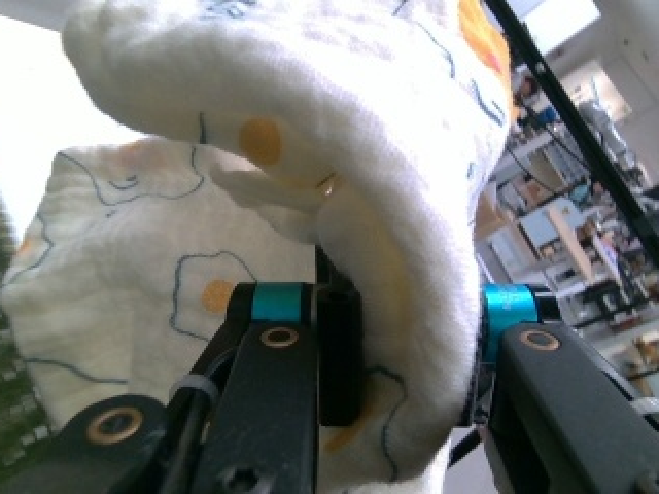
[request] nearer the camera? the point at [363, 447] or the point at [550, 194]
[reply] point at [363, 447]
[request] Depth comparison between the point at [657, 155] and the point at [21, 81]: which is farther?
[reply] point at [657, 155]
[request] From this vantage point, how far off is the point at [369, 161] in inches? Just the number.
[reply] 2.9
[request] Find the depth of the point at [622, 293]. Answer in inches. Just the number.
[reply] 162.2
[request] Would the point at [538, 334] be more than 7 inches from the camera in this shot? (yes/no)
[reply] no
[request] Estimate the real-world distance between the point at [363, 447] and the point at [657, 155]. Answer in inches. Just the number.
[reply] 200.5
